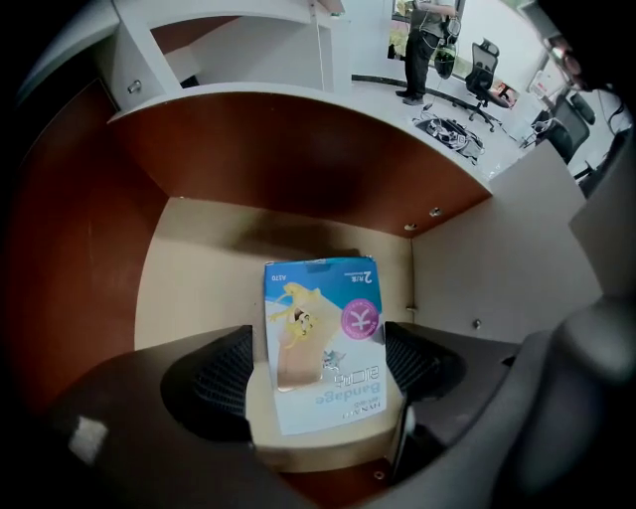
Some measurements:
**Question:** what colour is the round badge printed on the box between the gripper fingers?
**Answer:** the round badge is pinkish purple.

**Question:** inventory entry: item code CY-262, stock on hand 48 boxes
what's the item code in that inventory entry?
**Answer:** the item code is CY-262.

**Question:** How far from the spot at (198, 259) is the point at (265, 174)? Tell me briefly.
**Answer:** 8.7 centimeters

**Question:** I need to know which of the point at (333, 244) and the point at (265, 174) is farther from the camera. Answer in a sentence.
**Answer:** It's the point at (333, 244).

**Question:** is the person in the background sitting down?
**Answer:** no, the person is standing.

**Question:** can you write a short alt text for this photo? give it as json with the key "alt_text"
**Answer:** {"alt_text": "a wrist-camera view of two black gripper fingers on either side of a bandage box, with an office in the background"}

